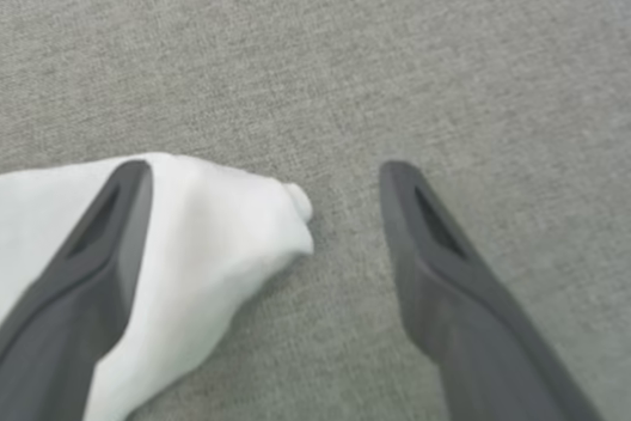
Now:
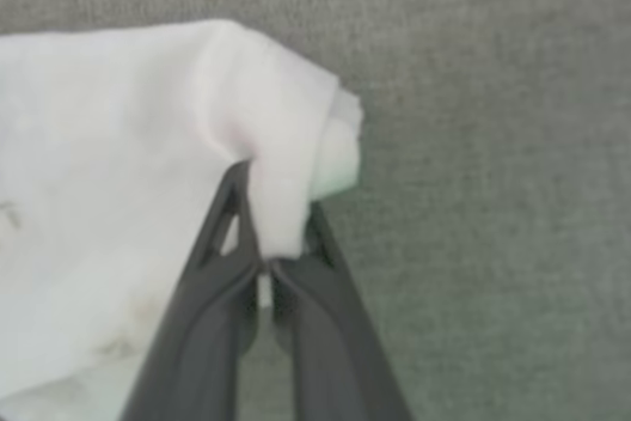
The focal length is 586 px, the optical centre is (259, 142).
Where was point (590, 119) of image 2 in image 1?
[412, 156]
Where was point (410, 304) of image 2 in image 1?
[310, 317]
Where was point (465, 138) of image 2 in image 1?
[327, 184]
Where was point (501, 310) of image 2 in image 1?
[382, 307]
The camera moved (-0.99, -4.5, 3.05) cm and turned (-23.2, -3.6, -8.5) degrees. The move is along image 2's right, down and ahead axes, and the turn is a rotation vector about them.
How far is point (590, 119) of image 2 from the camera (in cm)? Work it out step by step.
Match in image 1: (412, 156)
Lens distortion: small
Without the rotation = (412, 156) rotated by (23.2, 3.6, 8.5) degrees = (479, -65)
Shift in y = -65 - 119 = -184 px
Pixels from centre = -65 - 142 = -207 px
Depth = (focal length * move down - pixels from centre * move ahead) / shift = (586 * (-4.5) - (-207) * 3.05) / (-184) = (-2637 - (-631.35)) / (-184) = -2005.65 / (-184) = 10.9 cm
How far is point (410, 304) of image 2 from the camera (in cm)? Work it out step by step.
Match in image 1: (310, 317)
Lens distortion: small
Without the rotation = (310, 317) rotated by (23.2, 3.6, 8.5) degrees = (337, 84)
Shift in y = 84 - 304 = -220 px
Pixels from centre = 84 - 142 = -58 px
Depth = (focal length * move down - pixels from centre * move ahead) / shift = (586 * (-4.5) - (-58) * 3.05) / (-220) = (-2637 - (-176.9)) / (-220) = -2460.1 / (-220) = 11.2 cm
